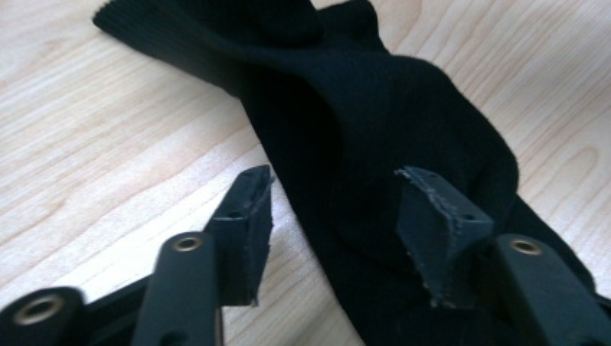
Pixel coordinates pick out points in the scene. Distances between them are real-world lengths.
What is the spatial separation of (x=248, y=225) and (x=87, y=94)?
5.15 inches

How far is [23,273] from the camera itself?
0.355ft

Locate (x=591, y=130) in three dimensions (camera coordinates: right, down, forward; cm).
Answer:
(13.5, -2.0, 14.6)

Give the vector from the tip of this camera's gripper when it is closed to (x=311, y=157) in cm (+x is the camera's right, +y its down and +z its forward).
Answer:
(-0.7, -1.3, 0.4)

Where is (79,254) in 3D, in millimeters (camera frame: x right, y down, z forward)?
(-81, 29, 112)

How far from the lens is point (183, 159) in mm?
132

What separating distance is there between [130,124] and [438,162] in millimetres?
132

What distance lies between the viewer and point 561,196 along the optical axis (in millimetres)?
129

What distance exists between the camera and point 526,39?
0.582 ft

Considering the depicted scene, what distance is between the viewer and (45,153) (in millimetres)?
132

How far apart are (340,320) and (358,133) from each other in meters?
0.062

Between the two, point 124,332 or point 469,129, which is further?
point 469,129

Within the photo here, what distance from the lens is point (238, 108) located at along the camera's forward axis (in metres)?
0.146

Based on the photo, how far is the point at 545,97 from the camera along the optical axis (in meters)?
0.156

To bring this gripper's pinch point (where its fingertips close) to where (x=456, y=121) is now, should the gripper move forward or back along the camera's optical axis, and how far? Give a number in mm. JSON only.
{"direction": "forward", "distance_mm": 18}

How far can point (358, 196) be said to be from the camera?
10.3cm

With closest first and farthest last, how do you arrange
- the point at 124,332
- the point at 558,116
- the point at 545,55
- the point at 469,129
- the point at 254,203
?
the point at 124,332, the point at 254,203, the point at 469,129, the point at 558,116, the point at 545,55

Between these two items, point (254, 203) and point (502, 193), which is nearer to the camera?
point (254, 203)

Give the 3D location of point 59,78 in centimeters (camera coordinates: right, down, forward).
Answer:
(-12.2, -4.7, 15.3)

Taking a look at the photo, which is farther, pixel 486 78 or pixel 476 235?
pixel 486 78

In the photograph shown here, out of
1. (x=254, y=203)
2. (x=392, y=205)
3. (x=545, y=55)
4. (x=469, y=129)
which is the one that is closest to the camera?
(x=254, y=203)

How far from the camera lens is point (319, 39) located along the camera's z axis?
16.7cm

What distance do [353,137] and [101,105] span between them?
0.395 feet

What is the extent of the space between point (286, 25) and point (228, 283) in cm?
13.7

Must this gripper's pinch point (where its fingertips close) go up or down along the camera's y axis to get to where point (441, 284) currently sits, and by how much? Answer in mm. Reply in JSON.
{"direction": "down", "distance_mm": 18}

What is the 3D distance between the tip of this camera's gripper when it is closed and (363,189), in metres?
0.014
